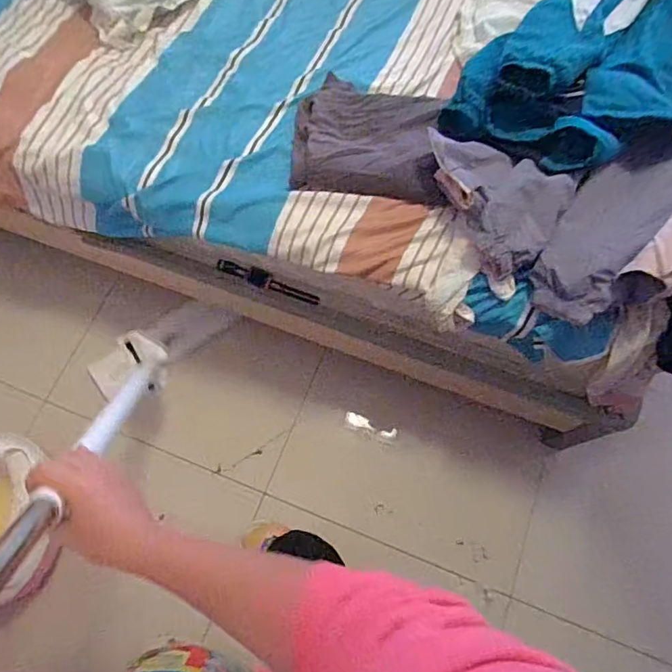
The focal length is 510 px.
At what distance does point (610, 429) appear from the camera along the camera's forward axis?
105.8 cm

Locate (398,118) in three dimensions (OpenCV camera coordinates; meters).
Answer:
(0.108, -0.381, 0.924)

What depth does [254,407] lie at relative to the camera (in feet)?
4.084

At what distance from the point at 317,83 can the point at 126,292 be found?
742mm

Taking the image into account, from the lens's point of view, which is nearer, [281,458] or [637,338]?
[637,338]

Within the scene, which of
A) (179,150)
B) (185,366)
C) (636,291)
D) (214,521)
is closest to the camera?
(636,291)

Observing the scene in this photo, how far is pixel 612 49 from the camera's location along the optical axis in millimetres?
859

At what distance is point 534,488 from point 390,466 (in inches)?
13.52

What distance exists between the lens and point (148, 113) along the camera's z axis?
947mm

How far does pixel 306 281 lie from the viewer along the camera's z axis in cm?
105.9

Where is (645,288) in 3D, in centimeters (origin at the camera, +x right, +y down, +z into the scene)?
(42.6, -6.3, 72.5)

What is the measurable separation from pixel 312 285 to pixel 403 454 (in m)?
0.526

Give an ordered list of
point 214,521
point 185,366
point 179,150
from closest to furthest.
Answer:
point 179,150 < point 214,521 < point 185,366

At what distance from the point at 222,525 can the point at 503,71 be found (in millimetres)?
1036

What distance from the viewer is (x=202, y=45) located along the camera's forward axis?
1023 millimetres

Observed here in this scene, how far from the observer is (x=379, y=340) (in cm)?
112.0

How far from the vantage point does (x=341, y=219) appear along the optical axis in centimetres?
85.8

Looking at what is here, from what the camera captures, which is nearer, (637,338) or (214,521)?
(637,338)

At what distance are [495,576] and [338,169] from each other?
95.1cm

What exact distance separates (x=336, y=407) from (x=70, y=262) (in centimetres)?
81.2

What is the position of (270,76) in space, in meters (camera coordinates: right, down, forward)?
(-0.126, -0.489, 0.989)

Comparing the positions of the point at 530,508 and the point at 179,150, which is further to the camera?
the point at 530,508

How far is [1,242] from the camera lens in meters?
1.341
